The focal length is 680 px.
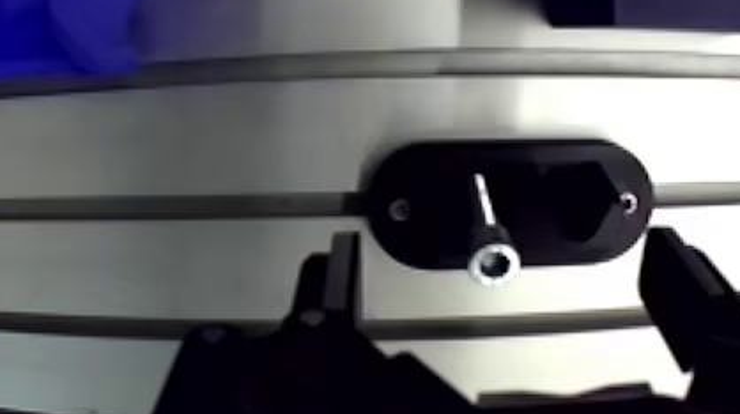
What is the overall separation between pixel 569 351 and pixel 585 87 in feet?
0.342

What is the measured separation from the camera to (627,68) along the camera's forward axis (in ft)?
0.779

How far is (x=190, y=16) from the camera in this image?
0.756 ft

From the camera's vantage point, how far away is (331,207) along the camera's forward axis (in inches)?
9.94

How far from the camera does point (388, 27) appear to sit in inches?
9.05

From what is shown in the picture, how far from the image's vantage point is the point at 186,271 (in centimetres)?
25.4

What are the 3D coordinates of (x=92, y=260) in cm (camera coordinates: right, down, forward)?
(-11.0, 2.2, 25.4)

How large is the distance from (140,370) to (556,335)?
0.556 feet

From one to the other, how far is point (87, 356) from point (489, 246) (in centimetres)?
17.8

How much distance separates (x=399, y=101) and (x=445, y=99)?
0.64 inches

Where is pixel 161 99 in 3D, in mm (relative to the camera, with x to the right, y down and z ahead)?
(-76, -39, 238)

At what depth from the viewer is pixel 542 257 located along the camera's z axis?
0.235 m

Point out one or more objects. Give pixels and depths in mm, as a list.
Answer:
- black oval holder (560, 200): 230 mm

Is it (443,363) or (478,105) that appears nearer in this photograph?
(478,105)

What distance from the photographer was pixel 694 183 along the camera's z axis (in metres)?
0.242

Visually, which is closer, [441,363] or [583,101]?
[583,101]

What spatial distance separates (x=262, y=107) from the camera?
239mm

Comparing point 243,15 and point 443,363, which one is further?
point 443,363
